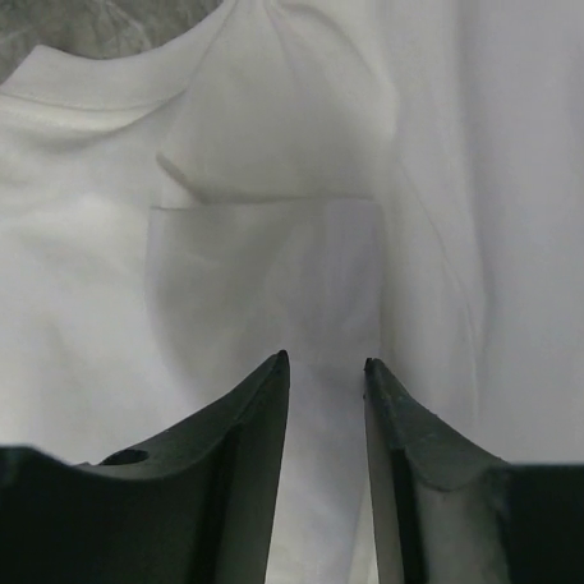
Query: Along the direction of approach, how far does the cloth at <338, 182> lie ahead of the tips?
Result: 56mm
